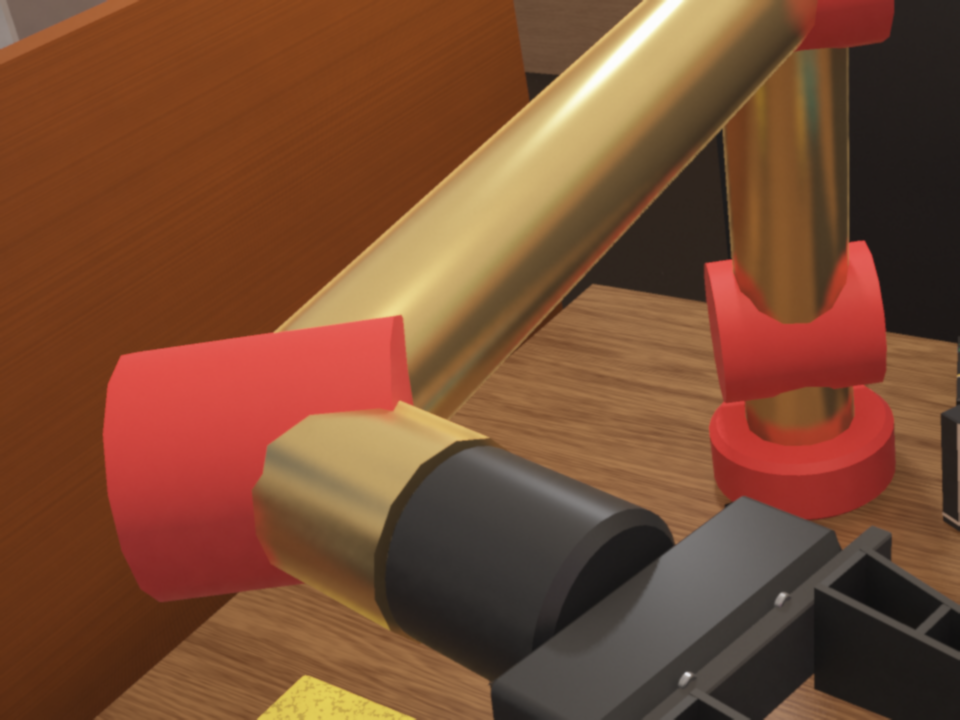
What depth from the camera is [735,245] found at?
71.7cm

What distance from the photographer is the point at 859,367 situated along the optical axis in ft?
2.407

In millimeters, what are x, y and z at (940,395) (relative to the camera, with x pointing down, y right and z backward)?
(20, 256, -845)

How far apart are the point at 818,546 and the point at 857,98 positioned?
792 millimetres

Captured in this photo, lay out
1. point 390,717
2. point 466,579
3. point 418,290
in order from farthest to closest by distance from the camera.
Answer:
point 390,717, point 418,290, point 466,579

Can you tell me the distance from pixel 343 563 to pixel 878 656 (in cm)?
12.9

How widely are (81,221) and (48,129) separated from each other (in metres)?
0.047

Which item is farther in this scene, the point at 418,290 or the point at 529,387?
the point at 529,387

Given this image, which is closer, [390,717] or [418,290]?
[418,290]

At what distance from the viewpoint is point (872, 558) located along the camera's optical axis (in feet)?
1.111

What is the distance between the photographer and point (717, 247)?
9.221 feet

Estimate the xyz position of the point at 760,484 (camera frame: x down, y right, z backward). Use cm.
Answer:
(6.2, 14.1, -76.2)

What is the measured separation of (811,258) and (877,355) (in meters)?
0.066

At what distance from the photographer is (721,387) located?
2.535 ft

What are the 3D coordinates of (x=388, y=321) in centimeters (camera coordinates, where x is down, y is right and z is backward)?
(-1.1, -2.5, -41.5)

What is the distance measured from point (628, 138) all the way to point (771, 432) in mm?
299

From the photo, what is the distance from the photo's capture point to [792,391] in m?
0.749

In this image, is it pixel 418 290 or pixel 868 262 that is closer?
pixel 418 290

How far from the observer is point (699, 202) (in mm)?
2993

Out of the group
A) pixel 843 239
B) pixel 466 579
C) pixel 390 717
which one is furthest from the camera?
pixel 843 239

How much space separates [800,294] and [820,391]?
0.062 m

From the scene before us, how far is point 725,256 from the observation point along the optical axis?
2.774m

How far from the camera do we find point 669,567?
0.344 m
